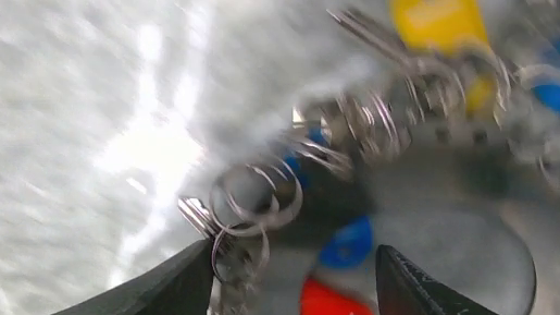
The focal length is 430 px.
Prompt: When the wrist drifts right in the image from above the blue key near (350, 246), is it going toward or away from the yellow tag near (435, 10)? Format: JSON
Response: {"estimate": "toward"}

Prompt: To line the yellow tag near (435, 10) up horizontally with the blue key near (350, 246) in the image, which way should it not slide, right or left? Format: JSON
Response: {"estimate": "right"}

